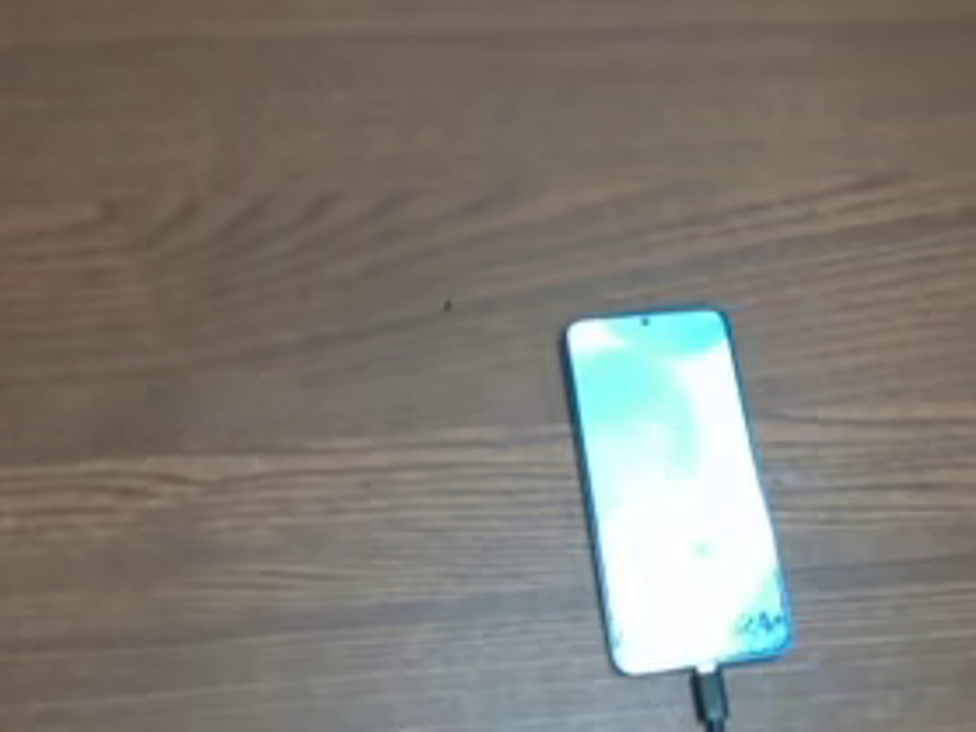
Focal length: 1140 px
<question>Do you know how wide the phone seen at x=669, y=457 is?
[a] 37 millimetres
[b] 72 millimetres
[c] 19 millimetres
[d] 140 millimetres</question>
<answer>[b] 72 millimetres</answer>
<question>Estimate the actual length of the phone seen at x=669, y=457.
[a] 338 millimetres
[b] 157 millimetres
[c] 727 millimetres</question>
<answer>[b] 157 millimetres</answer>
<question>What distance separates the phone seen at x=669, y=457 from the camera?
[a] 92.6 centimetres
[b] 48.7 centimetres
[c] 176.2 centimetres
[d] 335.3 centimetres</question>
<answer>[b] 48.7 centimetres</answer>
